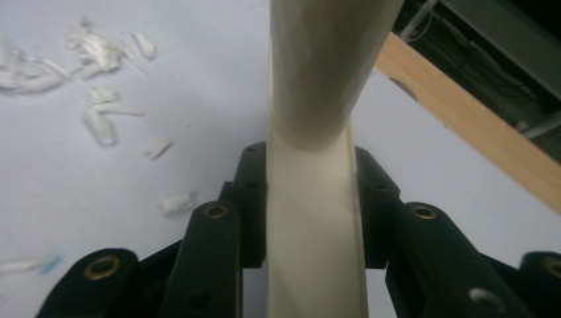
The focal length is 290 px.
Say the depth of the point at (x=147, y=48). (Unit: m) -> 0.206 m
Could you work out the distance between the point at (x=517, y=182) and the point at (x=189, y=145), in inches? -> 11.8 in
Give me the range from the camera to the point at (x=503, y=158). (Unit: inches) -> 11.1 in
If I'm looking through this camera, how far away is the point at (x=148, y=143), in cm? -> 17.5 cm
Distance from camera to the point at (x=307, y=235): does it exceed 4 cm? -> yes
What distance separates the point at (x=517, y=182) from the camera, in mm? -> 271 mm
